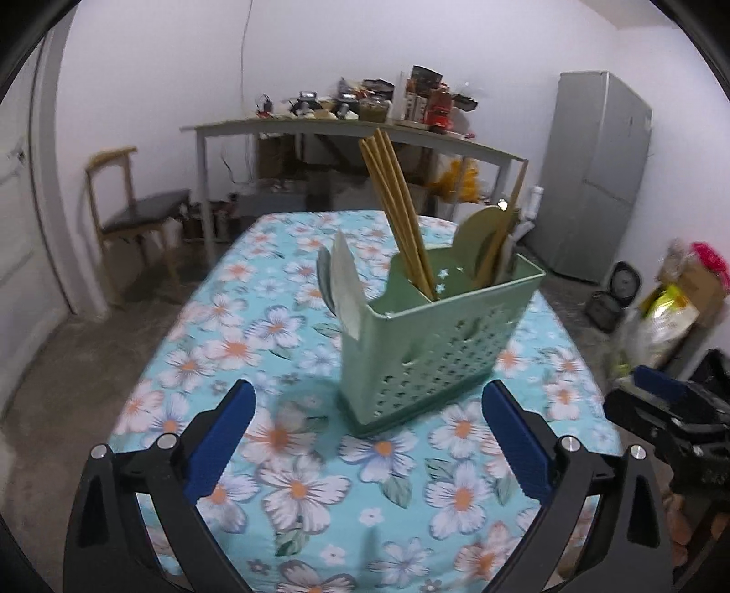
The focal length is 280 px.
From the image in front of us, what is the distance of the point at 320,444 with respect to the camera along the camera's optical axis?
0.725 feet

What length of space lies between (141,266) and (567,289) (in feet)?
8.920

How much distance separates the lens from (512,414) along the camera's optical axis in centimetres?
8.3

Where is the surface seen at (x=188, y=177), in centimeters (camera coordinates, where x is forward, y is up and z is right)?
(140.3, 83.9, -114.1)

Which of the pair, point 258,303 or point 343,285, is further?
point 258,303

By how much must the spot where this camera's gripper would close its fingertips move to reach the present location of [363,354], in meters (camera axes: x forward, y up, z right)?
(0.052, 0.004, -0.001)

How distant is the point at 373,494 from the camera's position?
18.9 cm

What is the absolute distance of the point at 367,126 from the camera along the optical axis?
0.744 metres

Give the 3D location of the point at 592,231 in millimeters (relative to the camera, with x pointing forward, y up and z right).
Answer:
(1507, 562, 1673)

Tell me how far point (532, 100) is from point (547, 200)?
88.1 cm

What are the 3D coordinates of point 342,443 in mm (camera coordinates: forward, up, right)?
(224, -119, -20)

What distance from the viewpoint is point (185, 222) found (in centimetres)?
142.9

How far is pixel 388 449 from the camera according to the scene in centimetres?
22.4

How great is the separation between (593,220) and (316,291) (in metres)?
2.112

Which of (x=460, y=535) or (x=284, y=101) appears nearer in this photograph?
(x=460, y=535)

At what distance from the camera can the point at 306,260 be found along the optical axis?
459 millimetres

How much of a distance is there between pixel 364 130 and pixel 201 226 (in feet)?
3.977

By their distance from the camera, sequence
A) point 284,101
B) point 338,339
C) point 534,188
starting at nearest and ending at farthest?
point 338,339
point 284,101
point 534,188

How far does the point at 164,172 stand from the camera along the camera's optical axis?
116.1 cm

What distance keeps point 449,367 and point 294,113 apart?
4.710 ft

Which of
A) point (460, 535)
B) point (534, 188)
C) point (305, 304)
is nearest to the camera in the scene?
point (460, 535)

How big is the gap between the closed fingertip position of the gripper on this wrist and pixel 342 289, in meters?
0.059

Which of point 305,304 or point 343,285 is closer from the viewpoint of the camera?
point 343,285

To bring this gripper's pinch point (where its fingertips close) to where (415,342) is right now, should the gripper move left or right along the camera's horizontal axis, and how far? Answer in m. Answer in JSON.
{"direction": "right", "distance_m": 0.033}

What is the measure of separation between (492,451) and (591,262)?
224.7 cm

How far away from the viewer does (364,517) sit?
6.76 inches

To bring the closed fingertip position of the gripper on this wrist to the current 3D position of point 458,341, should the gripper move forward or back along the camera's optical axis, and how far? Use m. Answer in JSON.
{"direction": "forward", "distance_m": 0.081}
